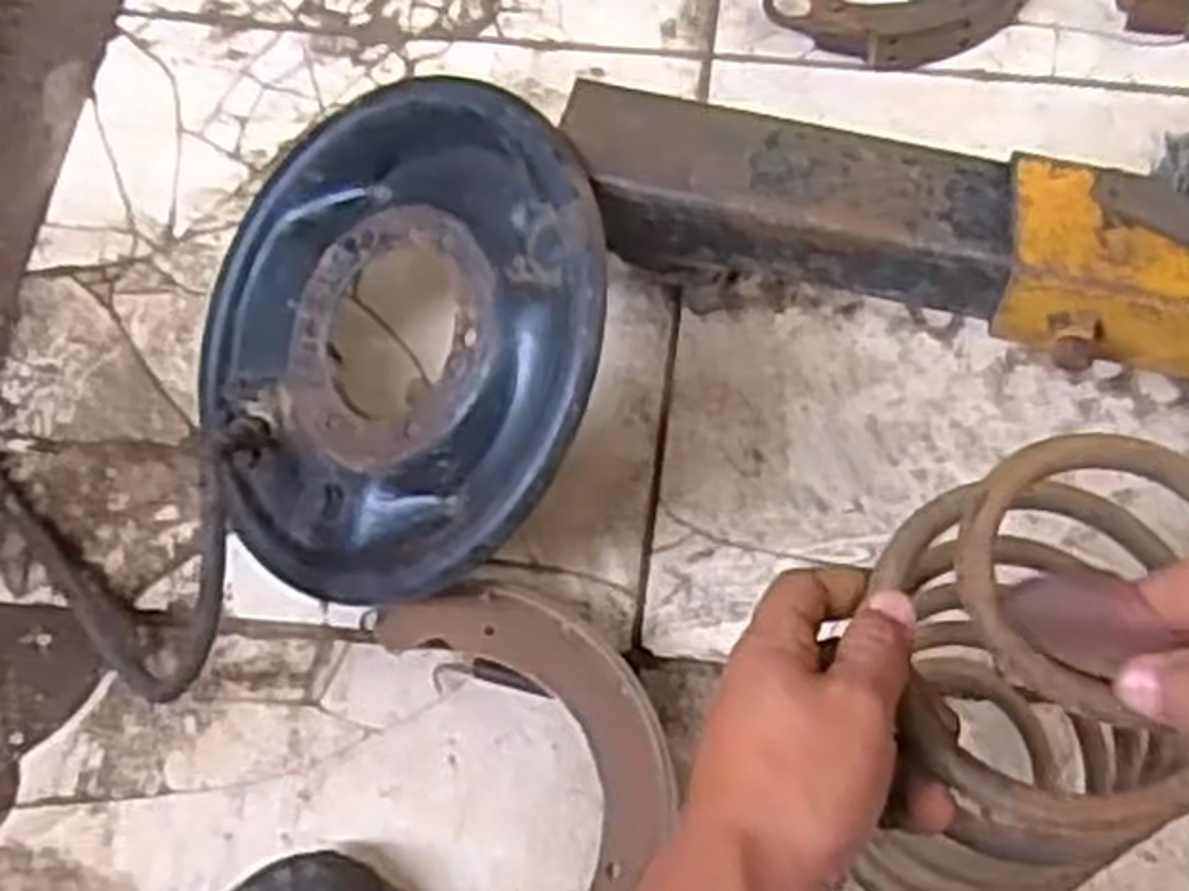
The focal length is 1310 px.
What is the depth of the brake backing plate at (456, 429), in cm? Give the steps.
Opposite edges: (401, 80), (401, 602)
Actual size ≈ 27.5 cm
Apparent size = 602 − 80 = 522 px
Depth = focal length × actual size / apparent size = 1310 × 27.5 / 522 = 69.0 cm
